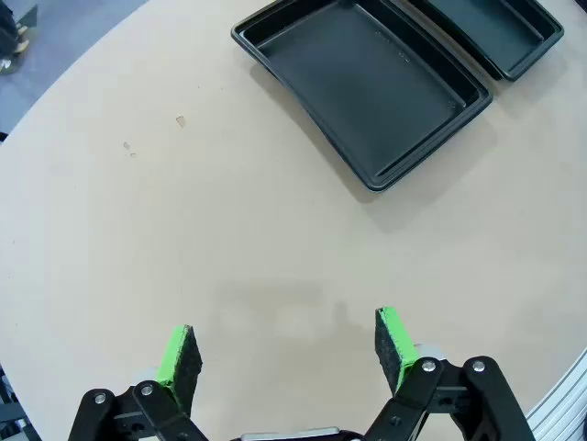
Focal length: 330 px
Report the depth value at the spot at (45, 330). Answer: approximately 0.263 meters
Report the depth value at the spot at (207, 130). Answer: approximately 0.275 meters
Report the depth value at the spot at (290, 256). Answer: approximately 0.253 meters
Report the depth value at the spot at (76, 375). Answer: approximately 0.253 meters
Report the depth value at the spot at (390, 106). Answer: approximately 0.261 meters
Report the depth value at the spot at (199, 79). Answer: approximately 0.284 meters
